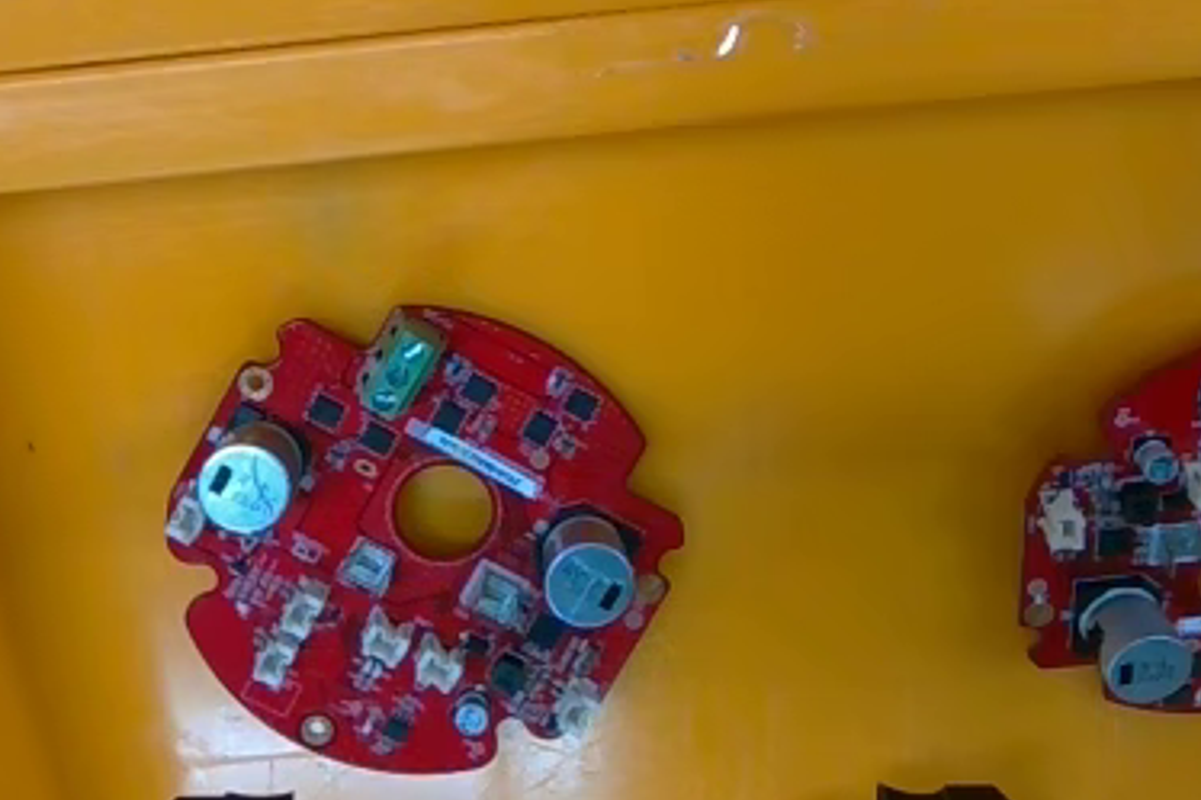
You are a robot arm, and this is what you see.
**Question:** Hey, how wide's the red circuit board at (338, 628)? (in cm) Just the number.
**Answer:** 9.2

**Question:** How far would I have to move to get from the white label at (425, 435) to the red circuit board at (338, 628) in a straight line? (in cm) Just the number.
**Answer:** 4.1

